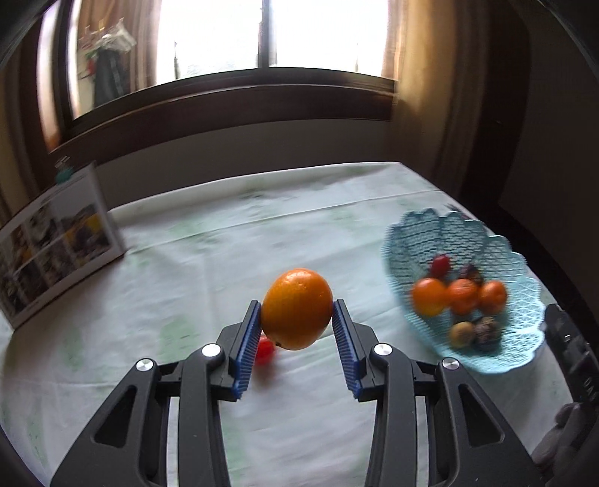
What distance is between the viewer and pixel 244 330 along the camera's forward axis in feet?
0.296

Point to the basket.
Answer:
[524, 311]

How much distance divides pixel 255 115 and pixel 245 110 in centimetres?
3.3

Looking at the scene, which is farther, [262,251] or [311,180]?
[311,180]

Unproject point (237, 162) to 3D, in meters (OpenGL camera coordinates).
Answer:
(-0.174, 0.247, -0.623)

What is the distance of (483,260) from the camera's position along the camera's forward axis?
0.231 meters

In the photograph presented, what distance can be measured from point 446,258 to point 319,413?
0.693 ft

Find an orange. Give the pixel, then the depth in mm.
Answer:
(296,308), 107 mm

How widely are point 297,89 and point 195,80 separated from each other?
30.9cm

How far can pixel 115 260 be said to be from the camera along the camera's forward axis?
0.828 feet

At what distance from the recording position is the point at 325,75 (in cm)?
62.9

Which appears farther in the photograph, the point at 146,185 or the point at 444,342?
the point at 146,185

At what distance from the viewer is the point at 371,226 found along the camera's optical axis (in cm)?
31.3

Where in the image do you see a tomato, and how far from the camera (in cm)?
(264, 348), 16.5 cm

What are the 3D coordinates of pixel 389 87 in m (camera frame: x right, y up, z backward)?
(0.376, 0.650, -0.718)

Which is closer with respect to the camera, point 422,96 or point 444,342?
point 444,342

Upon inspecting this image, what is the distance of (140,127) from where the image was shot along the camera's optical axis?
17.75 inches

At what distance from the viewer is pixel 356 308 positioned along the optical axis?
0.216 m

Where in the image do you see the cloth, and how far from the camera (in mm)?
[187, 292], 224 mm

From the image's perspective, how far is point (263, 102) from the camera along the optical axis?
21.60 inches

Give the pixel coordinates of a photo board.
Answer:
(56, 244)

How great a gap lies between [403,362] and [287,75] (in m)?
0.796
